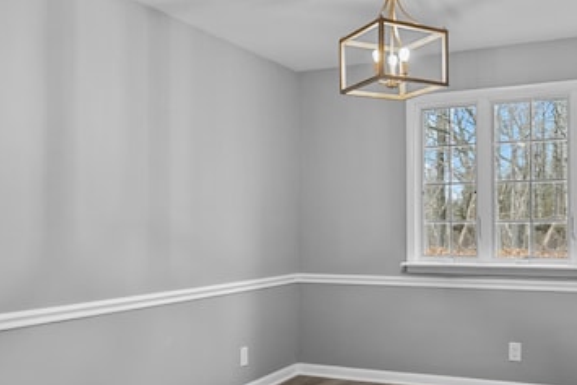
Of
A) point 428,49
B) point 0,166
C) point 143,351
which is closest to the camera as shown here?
point 0,166

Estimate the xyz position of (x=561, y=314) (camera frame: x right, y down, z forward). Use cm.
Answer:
(190, 85, 418)

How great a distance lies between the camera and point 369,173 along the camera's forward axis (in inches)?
196

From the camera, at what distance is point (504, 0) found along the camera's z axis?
3.61 meters

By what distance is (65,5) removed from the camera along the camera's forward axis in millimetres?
3306

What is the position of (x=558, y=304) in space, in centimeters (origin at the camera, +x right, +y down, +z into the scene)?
(189, 78, 420)

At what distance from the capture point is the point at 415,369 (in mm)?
4676

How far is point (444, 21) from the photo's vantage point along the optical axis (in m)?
4.00

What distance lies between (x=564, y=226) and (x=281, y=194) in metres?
2.16

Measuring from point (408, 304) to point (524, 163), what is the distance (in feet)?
4.48

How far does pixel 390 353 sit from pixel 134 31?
2.93 m

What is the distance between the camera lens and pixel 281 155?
5.06 metres

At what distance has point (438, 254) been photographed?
474cm

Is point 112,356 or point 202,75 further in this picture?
point 202,75

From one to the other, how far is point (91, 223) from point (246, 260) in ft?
4.73

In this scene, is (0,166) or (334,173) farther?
(334,173)

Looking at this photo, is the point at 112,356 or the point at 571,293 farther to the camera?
the point at 571,293

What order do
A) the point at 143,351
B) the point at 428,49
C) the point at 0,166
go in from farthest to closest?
the point at 428,49 > the point at 143,351 > the point at 0,166

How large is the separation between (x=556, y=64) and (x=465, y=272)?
1610mm

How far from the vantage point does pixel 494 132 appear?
15.0ft

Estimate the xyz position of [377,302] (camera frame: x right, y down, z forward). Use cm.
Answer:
(71, 87, 486)

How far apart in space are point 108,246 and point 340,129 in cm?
229

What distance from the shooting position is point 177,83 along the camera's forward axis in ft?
13.2
